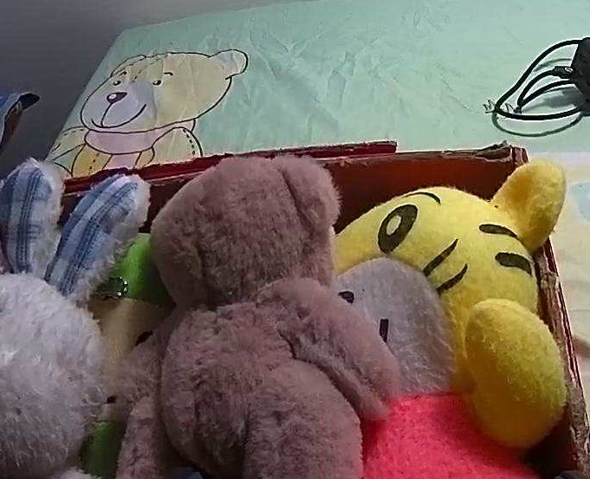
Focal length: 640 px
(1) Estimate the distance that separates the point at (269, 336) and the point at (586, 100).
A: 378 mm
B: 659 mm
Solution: A: 378 mm
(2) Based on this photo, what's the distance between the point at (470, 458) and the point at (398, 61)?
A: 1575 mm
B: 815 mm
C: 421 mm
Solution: C: 421 mm
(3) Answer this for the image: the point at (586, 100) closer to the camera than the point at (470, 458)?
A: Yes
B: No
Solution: B: No
